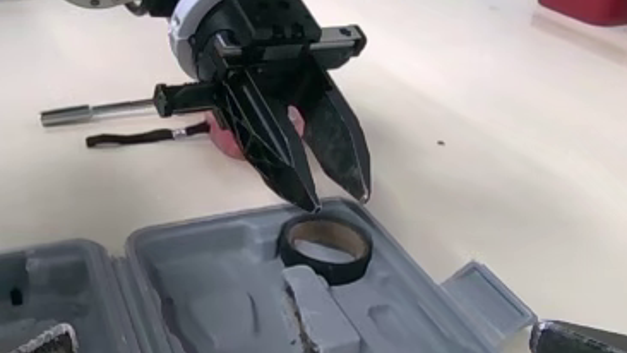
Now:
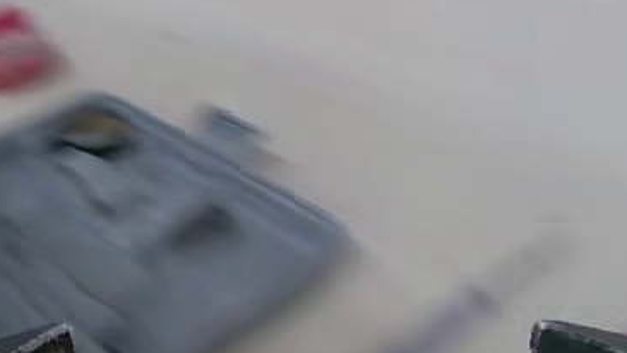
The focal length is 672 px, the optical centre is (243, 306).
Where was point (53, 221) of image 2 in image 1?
[249, 344]
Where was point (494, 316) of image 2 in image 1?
out of view
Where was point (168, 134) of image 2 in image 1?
[410, 273]
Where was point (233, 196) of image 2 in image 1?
out of view
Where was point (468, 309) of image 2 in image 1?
out of view
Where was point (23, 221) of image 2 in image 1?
[216, 332]
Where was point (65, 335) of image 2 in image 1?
on the gripper
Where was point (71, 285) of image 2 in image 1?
out of view
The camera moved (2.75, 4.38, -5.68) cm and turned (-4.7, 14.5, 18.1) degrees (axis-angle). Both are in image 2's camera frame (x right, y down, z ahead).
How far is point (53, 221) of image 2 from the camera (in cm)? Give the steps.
Same point in image 1: (249, 344)
Lens distortion: small
With the camera's turn undone = (249, 344) rotated by (4.7, -14.5, -18.1) degrees = (82, 313)
Shift in y = 313 − 221 = 92 px
Pixels from centre = 313 − 306 = 7 px
Depth = (focal length × move down − pixels from centre × move ahead) ÷ shift = (672 × 4.38 − 7 × (-5.68)) ÷ 92 = (2943.36 − (-39.76)) ÷ 92 = 2983.12 ÷ 92 = 32.4 cm
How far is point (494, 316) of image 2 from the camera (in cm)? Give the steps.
Same point in image 1: out of view, so can't triangulate
Estimated depth ≈ 26.9 cm
